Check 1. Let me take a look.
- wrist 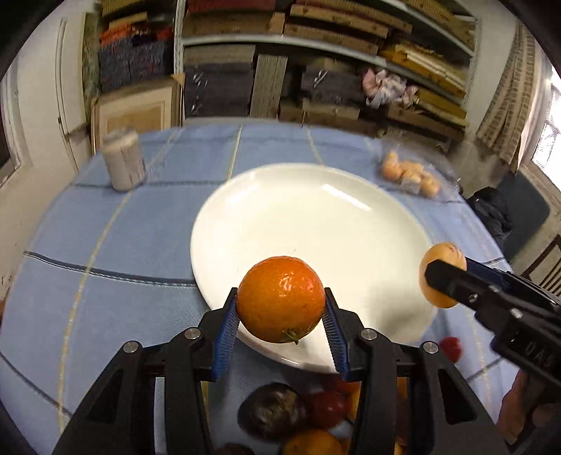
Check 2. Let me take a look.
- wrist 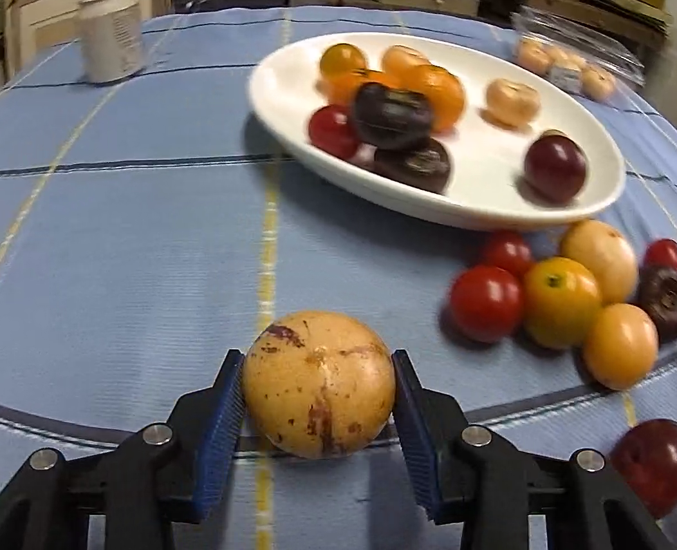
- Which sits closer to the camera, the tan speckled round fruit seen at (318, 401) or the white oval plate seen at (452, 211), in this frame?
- the tan speckled round fruit
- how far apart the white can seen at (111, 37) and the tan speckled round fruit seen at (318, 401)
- approx. 362mm
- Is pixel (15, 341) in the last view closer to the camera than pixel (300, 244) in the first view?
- yes
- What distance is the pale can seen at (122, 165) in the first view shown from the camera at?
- approx. 236mm
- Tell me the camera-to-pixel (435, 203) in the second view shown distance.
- approx. 156mm
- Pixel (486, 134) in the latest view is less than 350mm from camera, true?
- yes
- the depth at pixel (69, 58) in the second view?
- approx. 351mm
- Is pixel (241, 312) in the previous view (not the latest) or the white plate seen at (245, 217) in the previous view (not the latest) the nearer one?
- pixel (241, 312) in the previous view (not the latest)
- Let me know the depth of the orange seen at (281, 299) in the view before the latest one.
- approx. 91mm
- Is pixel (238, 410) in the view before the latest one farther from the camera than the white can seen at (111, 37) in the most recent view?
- no
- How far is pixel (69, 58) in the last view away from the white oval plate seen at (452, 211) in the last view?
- approx. 488mm
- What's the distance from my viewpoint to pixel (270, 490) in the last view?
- approx. 114mm
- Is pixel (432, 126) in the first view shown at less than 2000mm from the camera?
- yes
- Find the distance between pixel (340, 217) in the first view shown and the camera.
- approx. 265mm
